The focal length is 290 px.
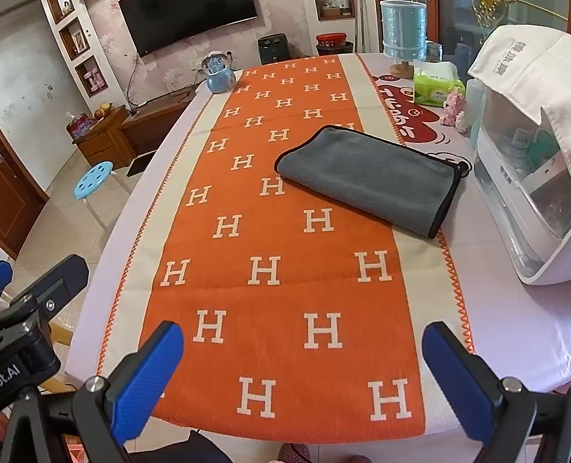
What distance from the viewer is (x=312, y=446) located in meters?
0.78

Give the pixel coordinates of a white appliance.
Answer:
(548,180)

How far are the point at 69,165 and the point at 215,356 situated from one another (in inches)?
155.07

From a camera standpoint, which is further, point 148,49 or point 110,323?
point 148,49

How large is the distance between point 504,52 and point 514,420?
15.65 inches

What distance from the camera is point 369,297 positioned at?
0.34 metres

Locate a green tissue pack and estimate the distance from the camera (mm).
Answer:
(436, 83), 557 mm

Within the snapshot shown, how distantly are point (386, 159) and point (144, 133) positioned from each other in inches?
94.69

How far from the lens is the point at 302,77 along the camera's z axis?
0.84m

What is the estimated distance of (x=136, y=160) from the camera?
2342 millimetres

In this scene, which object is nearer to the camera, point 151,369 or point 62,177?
point 151,369

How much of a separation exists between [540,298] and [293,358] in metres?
0.35

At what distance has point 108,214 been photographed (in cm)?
195.5

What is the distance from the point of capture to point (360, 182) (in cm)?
44.6

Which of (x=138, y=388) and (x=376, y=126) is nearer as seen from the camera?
(x=138, y=388)

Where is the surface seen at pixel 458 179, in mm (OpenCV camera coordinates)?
(290, -91, 411)

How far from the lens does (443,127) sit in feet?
1.76

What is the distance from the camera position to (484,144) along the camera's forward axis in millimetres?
331

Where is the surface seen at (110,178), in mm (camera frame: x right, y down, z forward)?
(-1676, -509, 2312)
